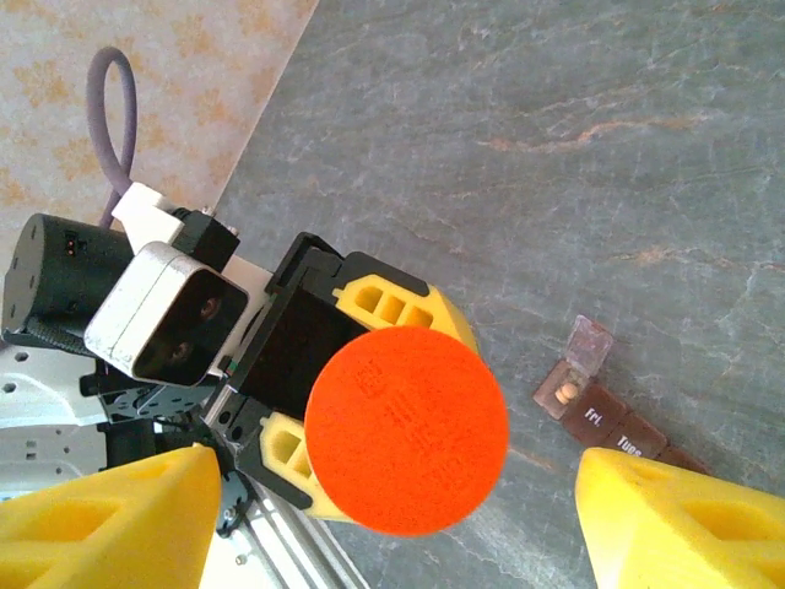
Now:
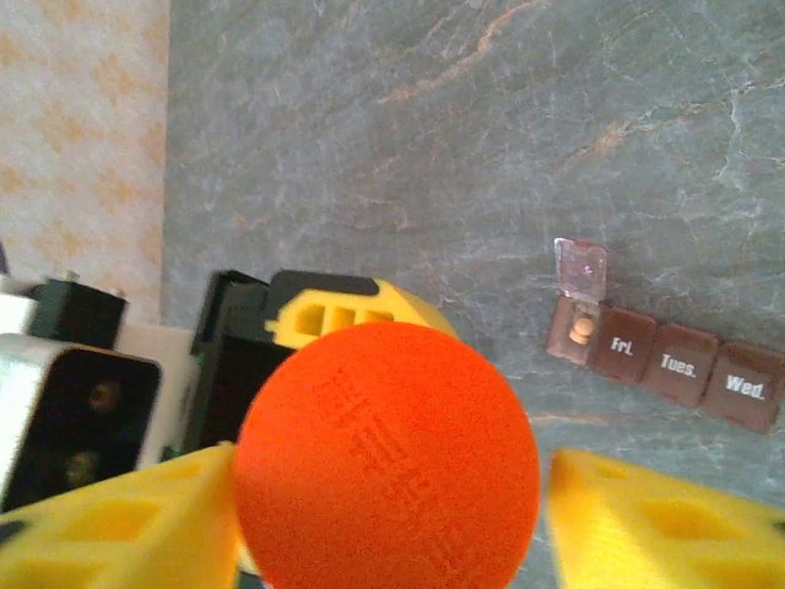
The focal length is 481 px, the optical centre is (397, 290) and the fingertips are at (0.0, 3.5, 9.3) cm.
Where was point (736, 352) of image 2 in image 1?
[677, 456]
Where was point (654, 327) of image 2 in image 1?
[624, 412]
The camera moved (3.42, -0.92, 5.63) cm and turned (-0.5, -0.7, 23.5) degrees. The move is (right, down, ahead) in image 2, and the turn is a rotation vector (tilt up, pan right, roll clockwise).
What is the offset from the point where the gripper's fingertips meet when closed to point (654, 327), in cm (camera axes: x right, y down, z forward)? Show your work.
In image 1: (624, 412)
Lens distortion: small
Corrected for the turn = (624, 412) rotated by (0.5, 0.7, -23.5) degrees = (660, 306)
Parallax in y = 306 - 327 = -21 px
Pixels from centre = 306 - 290 = 16 px
Depth = (focal length * move down - pixels from centre * move ahead) / parallax = (481 * (-0.92) - 16 * 5.63) / (-21) = (-442.52 - 90.08) / (-21) = -532.6 / (-21) = 25.4 cm
Right of the camera = (x - centre x) * depth / focal length = (654 - 397) * 25.4 / 481 = 13.6 cm
Down from the camera = (y - centre y) * depth / focal length = (327 - 290) * 25.4 / 481 = 2.0 cm
Offset = (right, down, depth) - fingertips = (13.6, 2.0, 25.4) - (0.0, 3.5, 9.3) = (13.6, -1.5, 16.1) cm
Would the fingertips close on that exact spot? no
